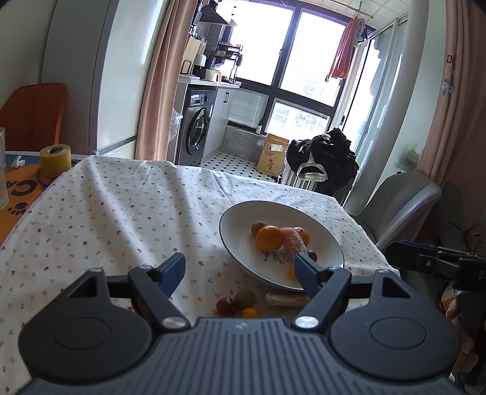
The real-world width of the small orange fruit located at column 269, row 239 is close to 4.3 cm.
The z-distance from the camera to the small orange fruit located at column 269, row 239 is 34.3 cm.
